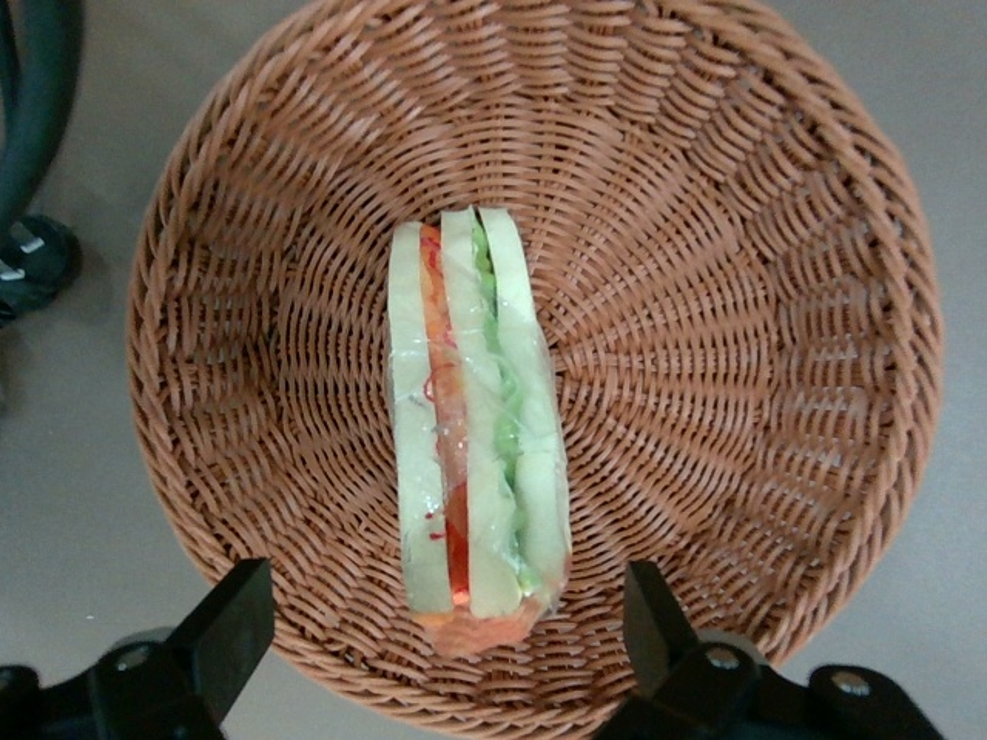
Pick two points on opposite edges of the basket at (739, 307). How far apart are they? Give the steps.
True span: about 29.1 cm
Edges: (130, 370), (941, 370)
Apparent span = 941 - 130 = 811 px
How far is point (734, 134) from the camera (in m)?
0.215
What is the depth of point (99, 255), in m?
0.278
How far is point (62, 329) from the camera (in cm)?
28.6
